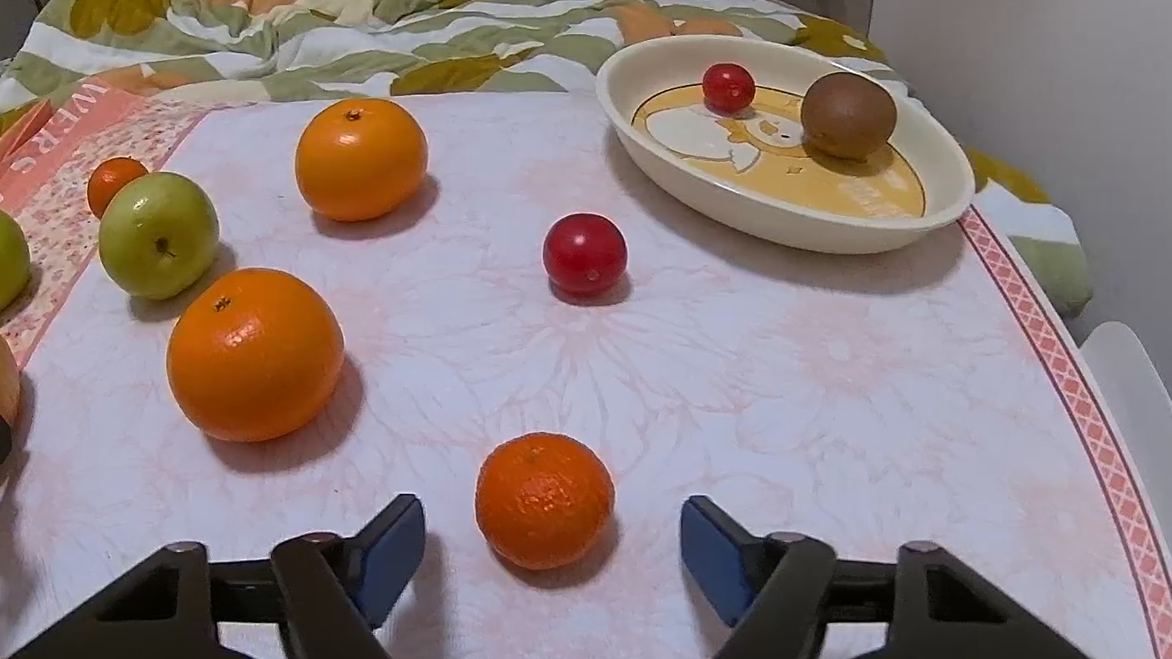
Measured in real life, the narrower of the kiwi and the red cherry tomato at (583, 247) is the red cherry tomato.
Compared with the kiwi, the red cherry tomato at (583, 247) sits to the left in the photo.
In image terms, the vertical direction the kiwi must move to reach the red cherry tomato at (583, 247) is down.
